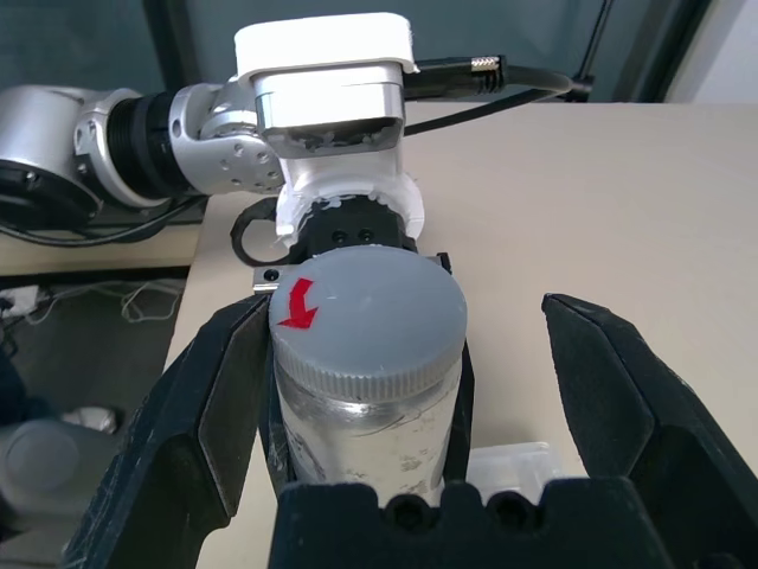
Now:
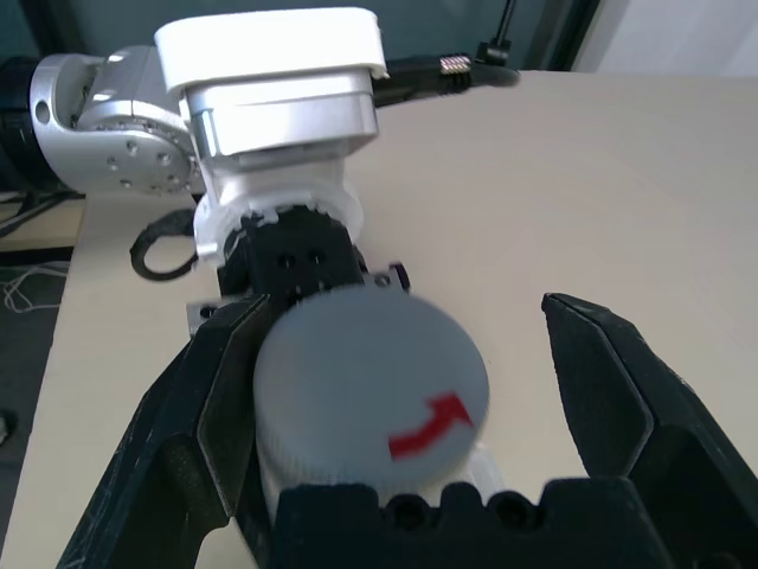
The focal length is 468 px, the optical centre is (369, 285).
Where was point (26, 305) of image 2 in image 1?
[138, 316]
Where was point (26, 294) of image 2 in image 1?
[139, 306]
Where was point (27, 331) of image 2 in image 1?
[137, 338]
